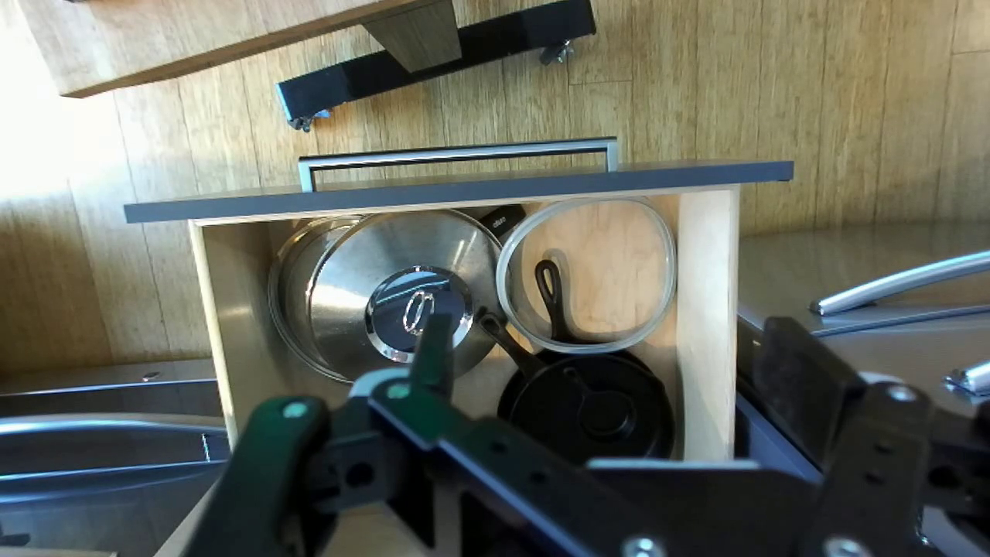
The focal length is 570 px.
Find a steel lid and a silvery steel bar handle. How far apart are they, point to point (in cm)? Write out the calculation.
Steel lid: pixel (407, 269), depth ~ 75.6 cm
Silvery steel bar handle: pixel (954, 268), depth ~ 73.0 cm
Gap across the image ~ 70.7 cm
Depth gap = 75.6 - 73.0 = 2.6 cm
Total distance = sqrt(gap across the image**2 + depth gap**2) = sqrt(70.7**2 + 2.6**2) = 70.7 cm
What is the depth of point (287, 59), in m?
1.185
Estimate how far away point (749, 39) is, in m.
1.170
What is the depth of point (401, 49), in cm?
76.3
